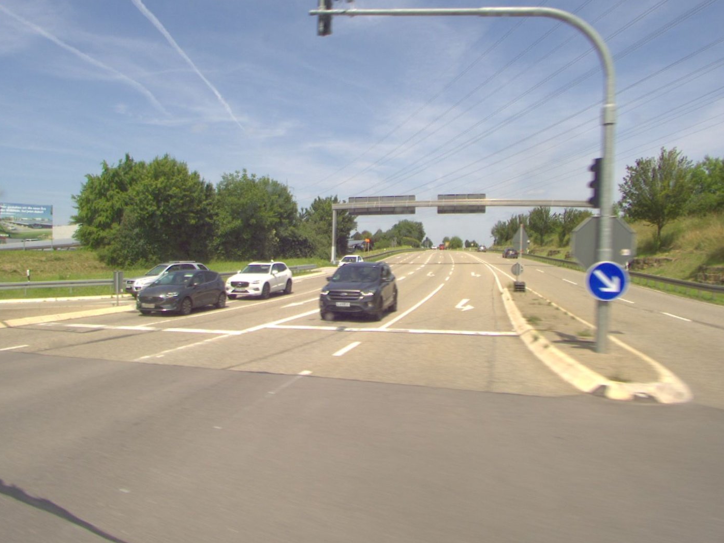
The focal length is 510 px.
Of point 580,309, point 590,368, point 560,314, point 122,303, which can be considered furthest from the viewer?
point 122,303

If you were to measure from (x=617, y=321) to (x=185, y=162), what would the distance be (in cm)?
3847

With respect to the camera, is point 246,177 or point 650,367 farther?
point 246,177

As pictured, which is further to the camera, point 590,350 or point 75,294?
point 75,294

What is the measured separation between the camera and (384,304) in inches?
619

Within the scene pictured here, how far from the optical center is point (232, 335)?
1166cm

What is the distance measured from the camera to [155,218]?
3894 cm

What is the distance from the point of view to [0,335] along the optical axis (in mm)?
11240

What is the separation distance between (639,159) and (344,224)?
3440 cm

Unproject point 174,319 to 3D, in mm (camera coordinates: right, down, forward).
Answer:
(-5717, 1405, 14967)

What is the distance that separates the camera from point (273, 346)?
10.2 metres

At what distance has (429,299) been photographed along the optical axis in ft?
73.7

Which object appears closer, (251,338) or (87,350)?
(87,350)

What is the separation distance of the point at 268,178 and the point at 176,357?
5040cm

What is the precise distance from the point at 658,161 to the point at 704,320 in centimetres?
3122

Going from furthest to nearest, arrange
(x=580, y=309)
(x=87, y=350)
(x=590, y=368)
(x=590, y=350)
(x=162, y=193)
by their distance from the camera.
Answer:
(x=162, y=193), (x=580, y=309), (x=87, y=350), (x=590, y=350), (x=590, y=368)

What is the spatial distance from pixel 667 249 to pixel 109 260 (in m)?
44.0

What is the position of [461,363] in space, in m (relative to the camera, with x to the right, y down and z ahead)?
(1.64, 1.46, 8.69)

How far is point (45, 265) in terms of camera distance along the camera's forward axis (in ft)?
110

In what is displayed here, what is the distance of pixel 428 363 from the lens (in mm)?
8662

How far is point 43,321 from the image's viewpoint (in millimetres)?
14005

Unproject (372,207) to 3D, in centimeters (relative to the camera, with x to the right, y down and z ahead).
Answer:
(106, -678, 5664)

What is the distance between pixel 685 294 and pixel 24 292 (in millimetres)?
34437
